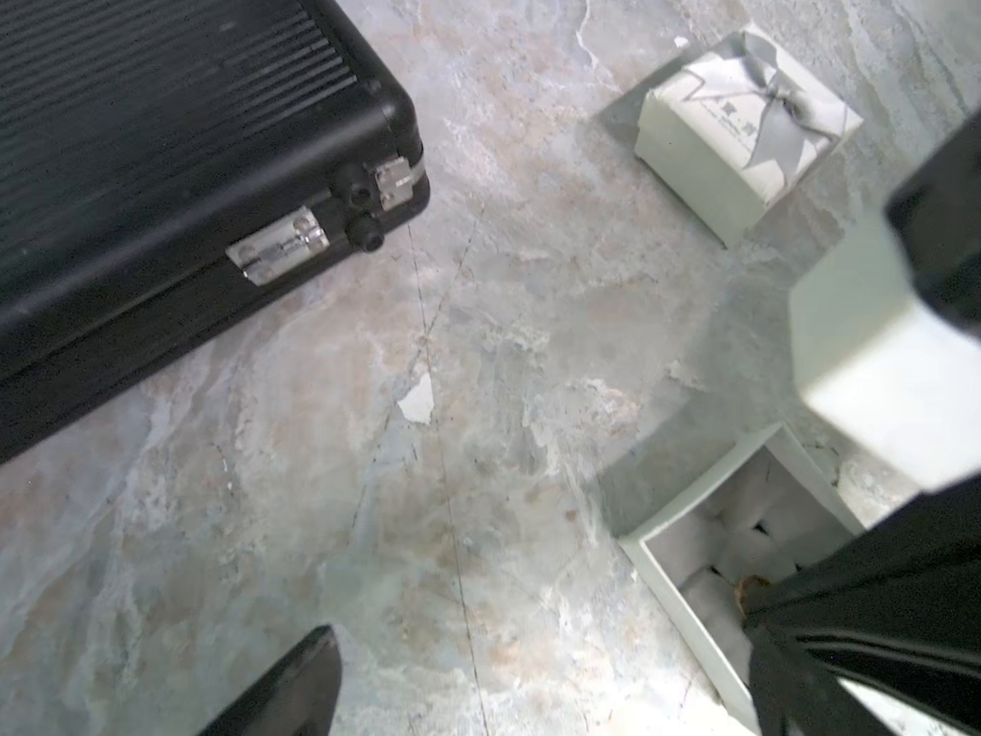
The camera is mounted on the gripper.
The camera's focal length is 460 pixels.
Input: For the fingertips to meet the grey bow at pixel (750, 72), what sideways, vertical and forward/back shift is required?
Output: 95 millimeters right, then 112 millimeters up, then 187 millimeters forward
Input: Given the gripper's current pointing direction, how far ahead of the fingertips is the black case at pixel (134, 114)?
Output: 116 millimeters
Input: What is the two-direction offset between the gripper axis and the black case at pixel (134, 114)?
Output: 140 millimeters left, then 94 millimeters up
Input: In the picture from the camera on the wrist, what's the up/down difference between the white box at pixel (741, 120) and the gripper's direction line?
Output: 93 millimeters up
